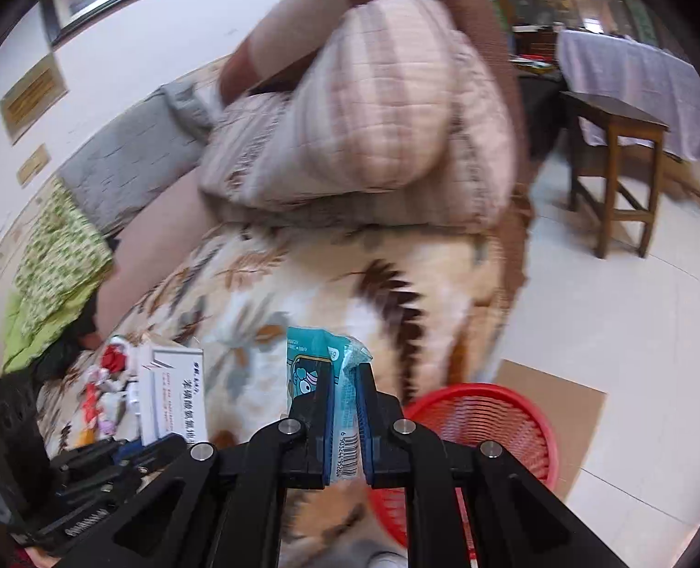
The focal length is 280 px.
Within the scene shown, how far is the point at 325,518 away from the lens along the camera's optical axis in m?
0.269

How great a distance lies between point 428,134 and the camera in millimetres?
230

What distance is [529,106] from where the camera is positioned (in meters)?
0.830

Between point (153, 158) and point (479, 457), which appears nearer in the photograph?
point (479, 457)

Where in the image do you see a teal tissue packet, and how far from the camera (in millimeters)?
(319, 357), 130 millimeters

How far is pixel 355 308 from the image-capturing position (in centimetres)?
31.1

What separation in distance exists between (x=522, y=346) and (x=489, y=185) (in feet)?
1.629

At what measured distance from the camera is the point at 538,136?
0.947 meters

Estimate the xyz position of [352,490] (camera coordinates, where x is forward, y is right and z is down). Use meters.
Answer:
(0.286, 0.005, 0.257)

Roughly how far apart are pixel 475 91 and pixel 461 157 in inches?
3.96

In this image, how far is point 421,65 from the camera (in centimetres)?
20.7

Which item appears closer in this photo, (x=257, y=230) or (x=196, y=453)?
(x=196, y=453)

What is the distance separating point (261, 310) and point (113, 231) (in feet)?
2.381

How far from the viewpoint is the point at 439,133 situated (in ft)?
0.786

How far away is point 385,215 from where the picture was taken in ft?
1.252

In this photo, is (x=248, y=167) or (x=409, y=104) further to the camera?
(x=248, y=167)

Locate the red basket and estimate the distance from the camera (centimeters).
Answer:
(483,421), 30.4 centimeters

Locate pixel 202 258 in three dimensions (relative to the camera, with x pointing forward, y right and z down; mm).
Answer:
(643, -371, -67)

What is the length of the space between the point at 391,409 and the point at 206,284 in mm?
522

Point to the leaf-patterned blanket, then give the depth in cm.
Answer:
(262, 279), 43.8 cm
